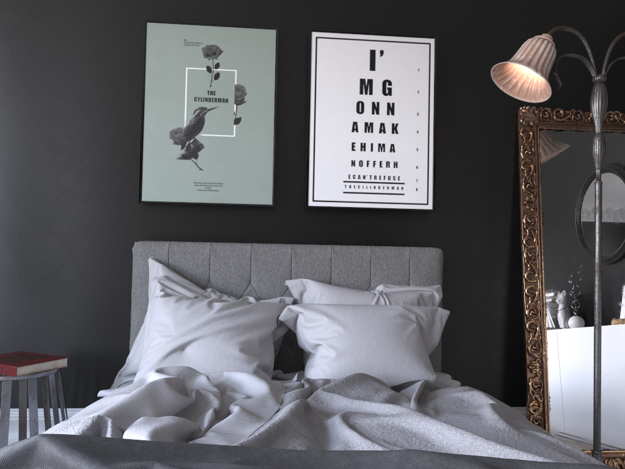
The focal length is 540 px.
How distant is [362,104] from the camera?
3267 mm

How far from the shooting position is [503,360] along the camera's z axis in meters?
3.35

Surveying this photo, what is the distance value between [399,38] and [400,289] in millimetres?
1527

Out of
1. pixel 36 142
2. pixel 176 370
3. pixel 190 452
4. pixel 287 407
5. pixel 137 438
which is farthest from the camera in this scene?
pixel 36 142

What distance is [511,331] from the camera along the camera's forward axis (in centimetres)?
336

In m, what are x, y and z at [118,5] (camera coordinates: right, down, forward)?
(-1.15, -1.42, 3.21)

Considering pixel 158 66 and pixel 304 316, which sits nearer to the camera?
pixel 304 316

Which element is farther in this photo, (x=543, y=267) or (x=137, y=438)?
(x=543, y=267)

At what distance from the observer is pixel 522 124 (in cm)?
337

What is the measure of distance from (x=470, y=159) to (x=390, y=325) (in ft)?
4.42

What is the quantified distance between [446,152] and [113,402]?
7.97 ft

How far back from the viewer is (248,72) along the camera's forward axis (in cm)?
321

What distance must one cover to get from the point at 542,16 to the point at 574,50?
0.29 m

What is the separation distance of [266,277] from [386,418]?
1.51 m

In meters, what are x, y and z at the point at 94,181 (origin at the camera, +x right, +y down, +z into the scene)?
(-1.28, -0.37, 3.17)

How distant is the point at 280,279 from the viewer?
3.07 meters

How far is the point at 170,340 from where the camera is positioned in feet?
8.06

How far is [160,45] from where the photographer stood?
317cm

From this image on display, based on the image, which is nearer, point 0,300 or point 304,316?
point 304,316

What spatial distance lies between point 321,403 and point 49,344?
1964 mm

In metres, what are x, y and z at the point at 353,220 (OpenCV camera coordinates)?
(0.25, -0.15, 3.30)

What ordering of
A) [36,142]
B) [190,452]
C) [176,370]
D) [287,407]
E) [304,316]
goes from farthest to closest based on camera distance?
[36,142], [304,316], [176,370], [287,407], [190,452]

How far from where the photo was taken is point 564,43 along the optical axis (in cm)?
344
